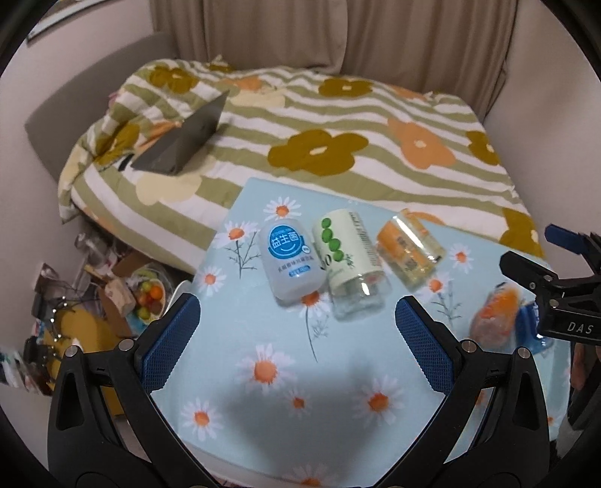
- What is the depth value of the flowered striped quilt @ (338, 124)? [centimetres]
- 76.2 centimetres
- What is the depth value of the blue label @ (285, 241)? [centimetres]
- 23.9 centimetres
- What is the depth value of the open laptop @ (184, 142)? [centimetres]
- 58.0 centimetres
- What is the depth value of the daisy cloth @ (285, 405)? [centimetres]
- 19.6 centimetres
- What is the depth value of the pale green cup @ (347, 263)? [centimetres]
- 22.8 centimetres
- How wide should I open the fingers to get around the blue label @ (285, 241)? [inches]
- 1.5 inches
